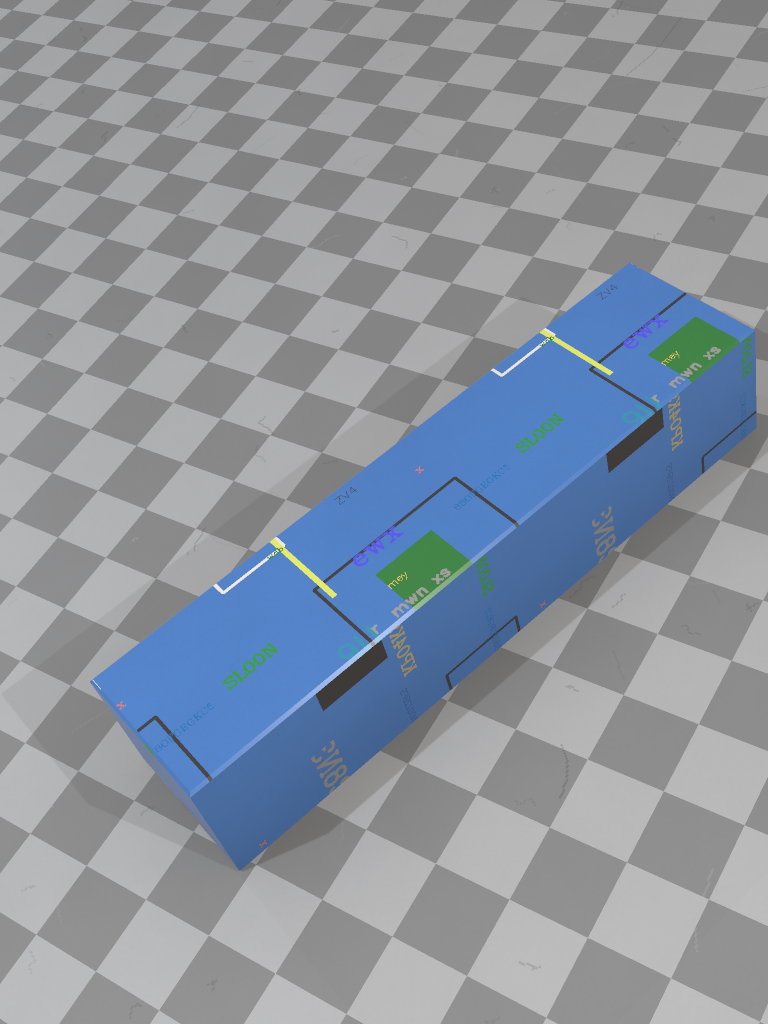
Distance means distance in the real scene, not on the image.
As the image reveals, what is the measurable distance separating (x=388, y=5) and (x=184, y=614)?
13.25 inches

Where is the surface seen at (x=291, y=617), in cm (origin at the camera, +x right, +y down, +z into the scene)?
(-2.2, 2.5, 32.8)

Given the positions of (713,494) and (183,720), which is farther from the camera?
(713,494)

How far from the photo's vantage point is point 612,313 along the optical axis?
0.370 m

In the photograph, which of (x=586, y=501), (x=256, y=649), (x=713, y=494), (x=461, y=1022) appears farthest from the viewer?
(x=713, y=494)

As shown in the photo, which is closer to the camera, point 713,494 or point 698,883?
point 698,883

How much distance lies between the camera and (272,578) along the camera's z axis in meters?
0.337

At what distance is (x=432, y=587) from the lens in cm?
32.5

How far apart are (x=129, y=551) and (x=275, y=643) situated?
0.323 feet

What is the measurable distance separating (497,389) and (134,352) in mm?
155

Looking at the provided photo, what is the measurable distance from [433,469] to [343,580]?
0.039 meters

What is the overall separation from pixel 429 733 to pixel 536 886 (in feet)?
0.162

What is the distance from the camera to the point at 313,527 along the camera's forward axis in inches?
13.58

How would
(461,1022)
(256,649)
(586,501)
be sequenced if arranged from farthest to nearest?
(586,501) > (256,649) > (461,1022)

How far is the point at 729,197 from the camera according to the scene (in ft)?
1.475

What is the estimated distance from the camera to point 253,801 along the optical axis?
32.0 centimetres

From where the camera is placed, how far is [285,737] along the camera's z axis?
315 mm

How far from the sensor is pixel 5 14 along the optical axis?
25.13 inches

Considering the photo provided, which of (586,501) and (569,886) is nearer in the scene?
(569,886)

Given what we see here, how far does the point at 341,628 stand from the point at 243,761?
3.9 centimetres

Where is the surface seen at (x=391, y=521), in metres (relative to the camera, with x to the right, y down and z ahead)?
(0.002, 0.002, 0.341)

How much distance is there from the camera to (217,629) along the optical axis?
33.1 centimetres

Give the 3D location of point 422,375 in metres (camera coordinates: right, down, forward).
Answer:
(0.012, -0.043, 0.428)
